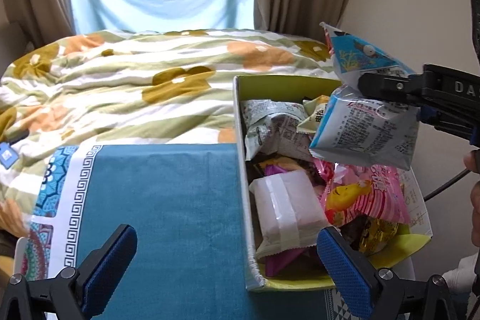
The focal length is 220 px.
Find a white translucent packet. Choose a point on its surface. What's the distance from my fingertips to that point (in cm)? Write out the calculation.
Where the fingertips would meet: at (227, 222), depth ~ 13.1 cm
White translucent packet: at (287, 209), depth ~ 21.1 cm
Forward = object depth - fingertip depth = 21.1 - 13.1 = 8.0 cm
Right of the fingertips ~ 6.0 cm
Down from the fingertips ~ 1.0 cm
Distance = sqrt(forward**2 + right**2 + down**2) = sqrt(8.0**2 + 6.0**2 + 1.0**2) = 10.0 cm
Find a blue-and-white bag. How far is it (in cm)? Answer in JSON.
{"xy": [367, 126], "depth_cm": 14.5}
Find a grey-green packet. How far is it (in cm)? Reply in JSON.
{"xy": [273, 126], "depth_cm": 29.6}
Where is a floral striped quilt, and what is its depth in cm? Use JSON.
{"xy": [122, 90], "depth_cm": 78.1}
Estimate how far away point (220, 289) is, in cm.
27.8
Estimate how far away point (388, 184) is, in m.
0.20
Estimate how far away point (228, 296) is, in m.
0.27
